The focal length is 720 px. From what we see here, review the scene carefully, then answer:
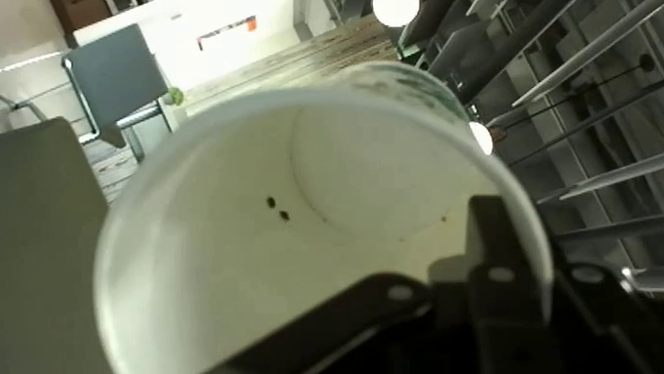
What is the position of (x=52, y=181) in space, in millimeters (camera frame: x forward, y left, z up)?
(590, 225, 5)

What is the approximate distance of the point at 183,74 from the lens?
6367mm

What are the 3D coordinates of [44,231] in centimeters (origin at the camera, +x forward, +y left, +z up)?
(57.7, 22.5, -3.5)

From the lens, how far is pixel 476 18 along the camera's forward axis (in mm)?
4233

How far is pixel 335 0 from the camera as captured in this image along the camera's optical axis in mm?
6086

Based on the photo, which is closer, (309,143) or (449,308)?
(449,308)

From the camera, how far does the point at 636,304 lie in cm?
11.7

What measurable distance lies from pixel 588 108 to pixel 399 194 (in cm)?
408.7

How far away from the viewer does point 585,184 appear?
399.0cm

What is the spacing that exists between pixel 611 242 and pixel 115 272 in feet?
14.409

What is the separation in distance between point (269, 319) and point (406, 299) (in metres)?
0.091

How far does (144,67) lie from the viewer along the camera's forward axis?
11.653 feet

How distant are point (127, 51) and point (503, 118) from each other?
92.47 inches

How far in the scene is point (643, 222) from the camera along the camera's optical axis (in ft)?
12.366

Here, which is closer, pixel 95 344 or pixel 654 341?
pixel 654 341

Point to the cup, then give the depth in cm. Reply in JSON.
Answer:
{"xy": [216, 234], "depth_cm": 19.6}

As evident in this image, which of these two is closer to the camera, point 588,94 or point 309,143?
point 309,143

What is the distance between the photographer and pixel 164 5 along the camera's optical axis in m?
6.198
